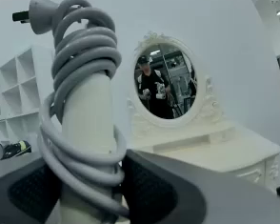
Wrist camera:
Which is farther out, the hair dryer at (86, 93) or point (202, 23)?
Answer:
point (202, 23)
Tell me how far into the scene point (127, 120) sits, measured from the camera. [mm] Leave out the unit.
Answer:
1172
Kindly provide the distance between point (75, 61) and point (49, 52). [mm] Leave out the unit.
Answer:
1529
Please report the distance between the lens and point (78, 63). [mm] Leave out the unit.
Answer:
82
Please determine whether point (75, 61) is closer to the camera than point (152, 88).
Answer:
Yes
